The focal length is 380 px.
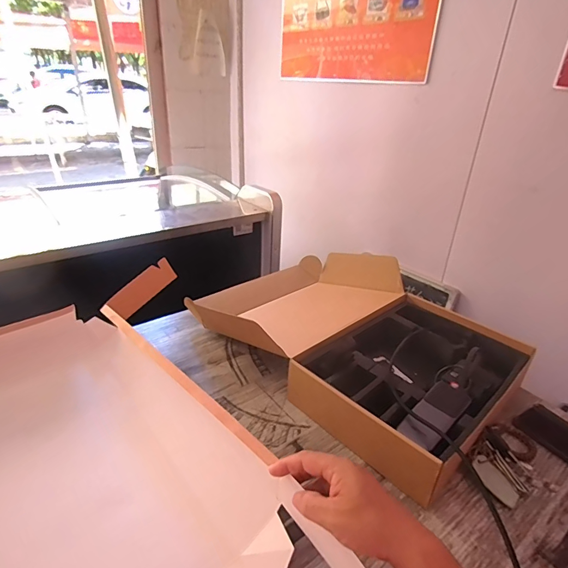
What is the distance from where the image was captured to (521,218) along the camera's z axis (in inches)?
50.74

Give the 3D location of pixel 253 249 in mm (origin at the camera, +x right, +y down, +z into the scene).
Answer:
(-113, -127, 1410)

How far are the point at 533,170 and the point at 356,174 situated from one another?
30.04 inches

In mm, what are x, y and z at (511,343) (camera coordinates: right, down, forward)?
(414, 109, 698)

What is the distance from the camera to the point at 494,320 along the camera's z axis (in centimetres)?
143.6

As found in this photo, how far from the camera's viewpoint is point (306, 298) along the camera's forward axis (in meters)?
0.87

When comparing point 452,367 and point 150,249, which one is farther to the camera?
point 150,249

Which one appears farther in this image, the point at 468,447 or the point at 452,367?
the point at 452,367

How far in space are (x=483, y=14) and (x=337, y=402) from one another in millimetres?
1247

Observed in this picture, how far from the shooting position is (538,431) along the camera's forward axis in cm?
59.6

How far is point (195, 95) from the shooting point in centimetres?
222.6

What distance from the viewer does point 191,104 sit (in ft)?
7.36

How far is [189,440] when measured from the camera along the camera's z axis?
54.6 centimetres

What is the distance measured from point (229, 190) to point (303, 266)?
73.8cm

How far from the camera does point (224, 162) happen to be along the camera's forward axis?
95.64 inches

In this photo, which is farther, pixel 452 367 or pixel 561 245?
pixel 561 245

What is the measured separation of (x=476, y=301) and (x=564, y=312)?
0.28 metres

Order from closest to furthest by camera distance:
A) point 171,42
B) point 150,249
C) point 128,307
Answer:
point 128,307
point 150,249
point 171,42

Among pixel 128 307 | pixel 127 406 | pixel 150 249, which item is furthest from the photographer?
pixel 150 249

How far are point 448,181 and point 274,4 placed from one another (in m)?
1.20

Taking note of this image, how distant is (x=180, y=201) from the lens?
227.0cm

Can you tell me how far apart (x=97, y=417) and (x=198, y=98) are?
209.6cm

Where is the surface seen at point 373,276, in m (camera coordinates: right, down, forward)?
(0.204, -0.017, 0.876)
